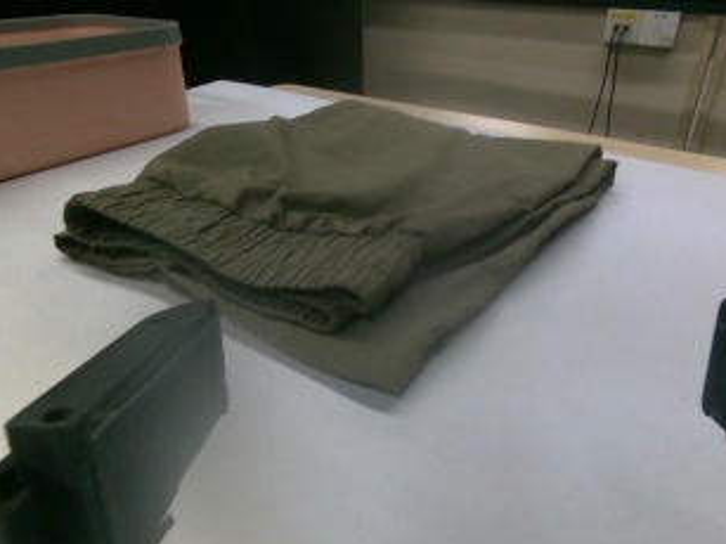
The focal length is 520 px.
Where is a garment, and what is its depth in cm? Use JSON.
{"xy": [306, 183], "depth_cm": 30.5}
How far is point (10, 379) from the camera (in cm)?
21.1
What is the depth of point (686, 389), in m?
0.201
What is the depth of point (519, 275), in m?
0.271
